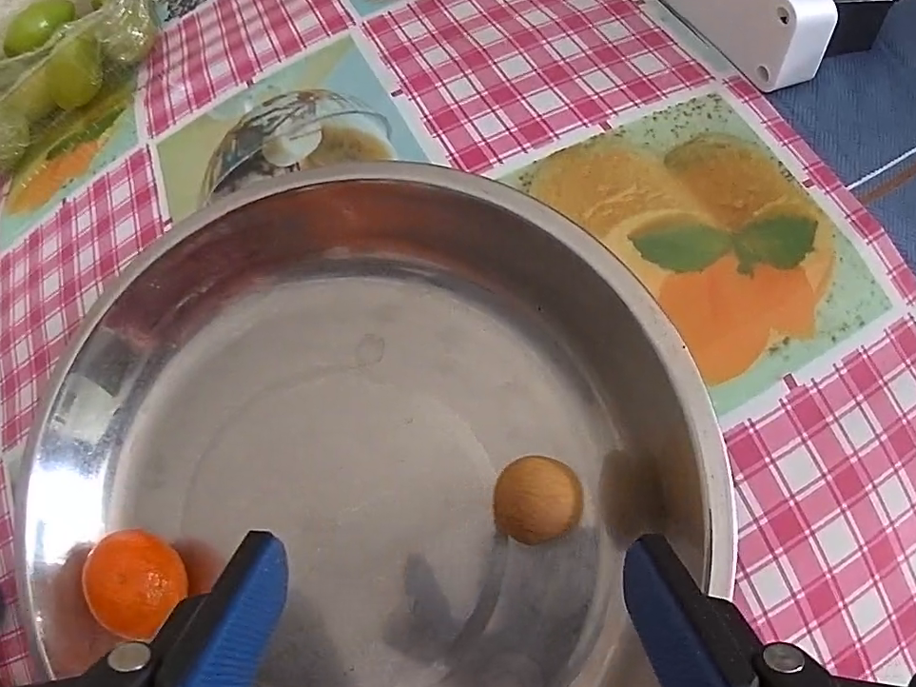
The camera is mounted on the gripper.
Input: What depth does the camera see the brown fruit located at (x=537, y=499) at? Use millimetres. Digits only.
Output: 157
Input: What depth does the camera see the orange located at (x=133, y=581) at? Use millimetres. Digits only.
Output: 158
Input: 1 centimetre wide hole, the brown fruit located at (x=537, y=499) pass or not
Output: No
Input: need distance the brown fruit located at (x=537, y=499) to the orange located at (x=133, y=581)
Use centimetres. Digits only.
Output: 12.8
